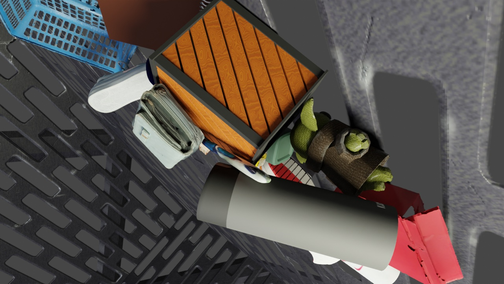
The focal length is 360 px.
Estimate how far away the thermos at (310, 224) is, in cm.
47.3
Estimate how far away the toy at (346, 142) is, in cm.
51.6
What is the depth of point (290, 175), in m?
0.65
